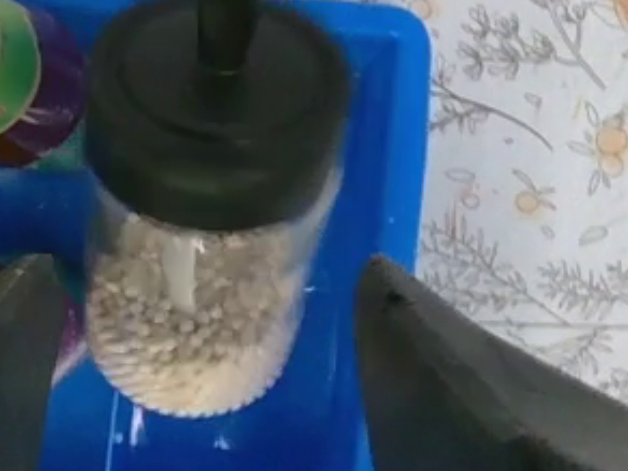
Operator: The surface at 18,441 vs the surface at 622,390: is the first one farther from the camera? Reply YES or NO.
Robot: NO
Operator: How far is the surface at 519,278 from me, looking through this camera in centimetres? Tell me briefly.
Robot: About 38.9cm.
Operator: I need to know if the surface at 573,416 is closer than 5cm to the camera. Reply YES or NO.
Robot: NO
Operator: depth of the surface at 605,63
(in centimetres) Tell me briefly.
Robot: It's about 38.9cm away.
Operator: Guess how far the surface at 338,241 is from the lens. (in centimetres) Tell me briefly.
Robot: Its depth is about 37.9cm.
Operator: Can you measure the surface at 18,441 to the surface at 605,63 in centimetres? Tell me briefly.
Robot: The distance is about 32.5cm.
